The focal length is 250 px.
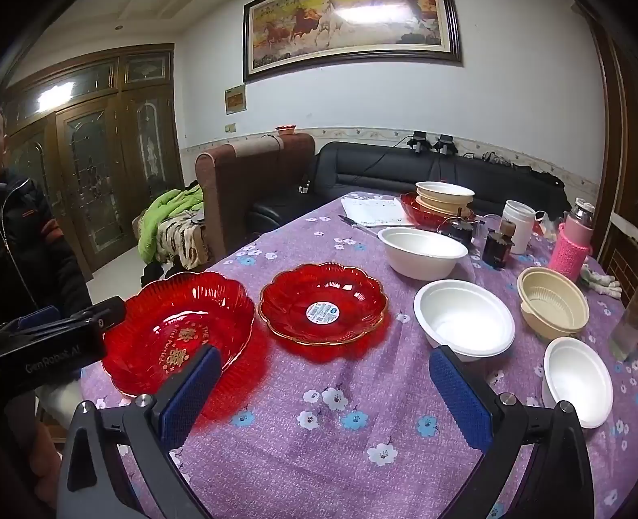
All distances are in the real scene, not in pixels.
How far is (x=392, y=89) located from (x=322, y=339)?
183.5 centimetres

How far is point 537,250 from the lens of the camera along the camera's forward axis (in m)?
0.456

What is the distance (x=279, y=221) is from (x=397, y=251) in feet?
3.698

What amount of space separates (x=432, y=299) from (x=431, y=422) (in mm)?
156

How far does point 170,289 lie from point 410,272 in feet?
1.162

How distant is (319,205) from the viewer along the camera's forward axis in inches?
63.69

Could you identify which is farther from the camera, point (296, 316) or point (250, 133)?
point (250, 133)

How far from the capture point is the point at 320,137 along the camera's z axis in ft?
6.239

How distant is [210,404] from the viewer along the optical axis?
0.201 metres

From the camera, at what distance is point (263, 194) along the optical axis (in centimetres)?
157.6

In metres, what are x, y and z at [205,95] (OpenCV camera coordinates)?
(-1.355, -1.973, 2.263)

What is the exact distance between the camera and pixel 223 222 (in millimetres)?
1384

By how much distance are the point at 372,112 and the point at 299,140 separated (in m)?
0.600

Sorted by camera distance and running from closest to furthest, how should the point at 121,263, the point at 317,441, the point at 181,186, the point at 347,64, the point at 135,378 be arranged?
the point at 317,441 < the point at 135,378 < the point at 347,64 < the point at 121,263 < the point at 181,186

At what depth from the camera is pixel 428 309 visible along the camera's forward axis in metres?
0.282

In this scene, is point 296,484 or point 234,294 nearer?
point 296,484

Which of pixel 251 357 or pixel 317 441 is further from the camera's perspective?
pixel 251 357

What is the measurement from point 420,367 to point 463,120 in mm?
1743

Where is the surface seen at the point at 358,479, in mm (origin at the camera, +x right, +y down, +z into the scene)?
(31, 174, 138)

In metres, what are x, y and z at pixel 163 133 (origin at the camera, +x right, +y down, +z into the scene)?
(-2.057, -1.697, 2.507)

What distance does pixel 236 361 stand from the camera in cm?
25.2

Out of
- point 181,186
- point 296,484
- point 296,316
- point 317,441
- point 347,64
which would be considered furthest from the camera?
point 181,186

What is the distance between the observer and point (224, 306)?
0.300 m
